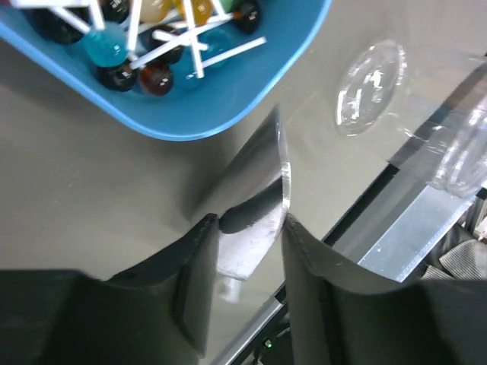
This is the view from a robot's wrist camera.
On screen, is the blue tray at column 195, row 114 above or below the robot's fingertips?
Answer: Above.
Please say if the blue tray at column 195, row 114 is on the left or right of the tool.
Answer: Left.
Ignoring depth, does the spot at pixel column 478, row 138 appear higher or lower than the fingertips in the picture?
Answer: Higher.
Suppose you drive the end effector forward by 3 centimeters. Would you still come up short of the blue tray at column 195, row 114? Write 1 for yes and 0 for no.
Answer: 0
